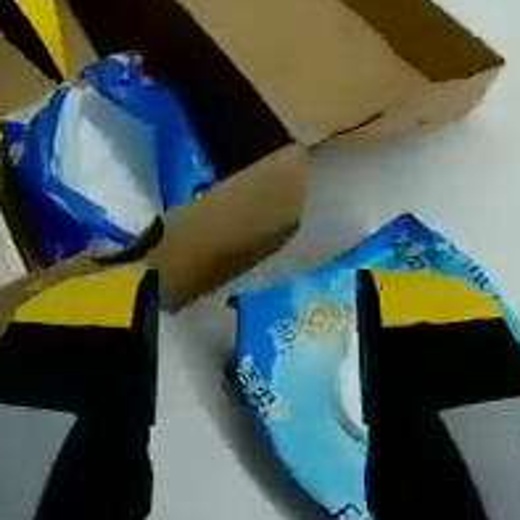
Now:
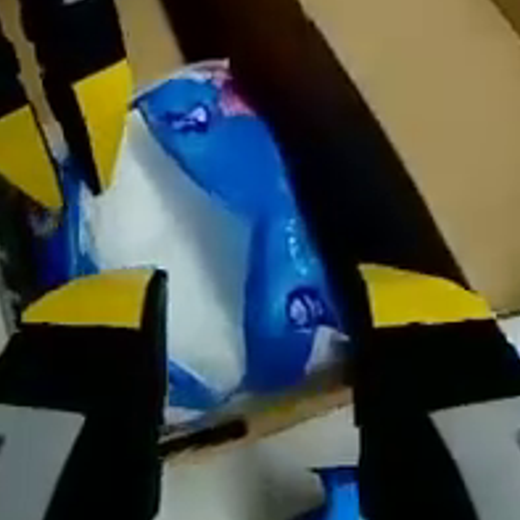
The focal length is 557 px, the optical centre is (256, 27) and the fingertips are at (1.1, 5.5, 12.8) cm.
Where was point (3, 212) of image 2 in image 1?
out of view
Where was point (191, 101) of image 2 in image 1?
[118, 75]
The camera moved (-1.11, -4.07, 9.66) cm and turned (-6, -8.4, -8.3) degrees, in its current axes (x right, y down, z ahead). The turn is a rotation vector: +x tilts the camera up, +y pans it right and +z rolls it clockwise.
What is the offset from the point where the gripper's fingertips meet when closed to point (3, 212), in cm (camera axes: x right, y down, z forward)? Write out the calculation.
In image 1: out of view, so can't triangulate
Depth ≈ 17.6 cm
Right of the camera ≈ -9.0 cm
Down from the camera ≈ 6.6 cm
Offset = (right, down, depth) − fingertips = (-9.0, 6.6, 17.6) − (1.1, 5.5, 12.8) = (-10.1, 1.1, 4.8) cm
Between the fingers? no
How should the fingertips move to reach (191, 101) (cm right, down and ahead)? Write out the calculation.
In image 1: (118, 75)
Lens distortion: small
With the camera's turn undone = (118, 75) rotated by (6, 8.4, 8.3) degrees = (201, 2)
Disparity in y = 2 − 101 = -99 px
Pixels from centre = 2 − 27 = -25 px
Depth = (focal length × move down − pixels from centre × move ahead) ÷ disparity = (557 × (-4.07) − (-25) × 9.66) ÷ (-99) = (-2266.99 − (-241.5)) ÷ (-99) = -2025.49 ÷ (-99) = 20.5 cm
Right of the camera = (x − centre x) × depth ÷ focal length = (191 − 256) × 20.5 ÷ 557 = -2.4 cm
Down from the camera = (y − centre y) × depth ÷ focal length = (101 − 27) × 20.5 ÷ 557 = 2.7 cm
Offset = (right, down, depth) − fingertips = (-2.4, 2.7, 20.5) − (1.1, 5.5, 12.8) = (-3.5, -2.8, 7.7) cm
Between the fingers? no
